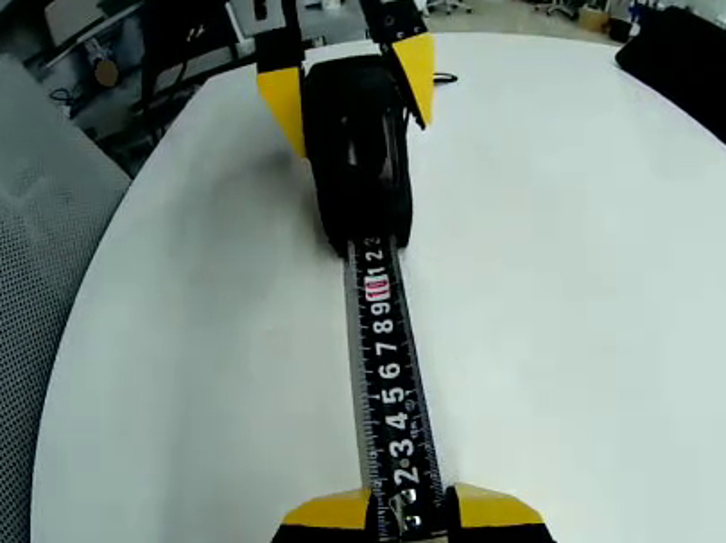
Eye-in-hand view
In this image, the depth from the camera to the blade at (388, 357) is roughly 142 mm.
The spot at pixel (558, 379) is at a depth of 134 mm.
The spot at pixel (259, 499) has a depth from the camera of 121 mm.
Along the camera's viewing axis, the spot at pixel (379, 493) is 109 mm out.
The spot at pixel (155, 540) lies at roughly 111 mm from the camera.
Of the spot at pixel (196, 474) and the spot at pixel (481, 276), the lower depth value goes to the spot at pixel (196, 474).
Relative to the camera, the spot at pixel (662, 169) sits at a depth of 217 mm.
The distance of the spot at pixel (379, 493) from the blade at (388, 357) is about 52 mm.
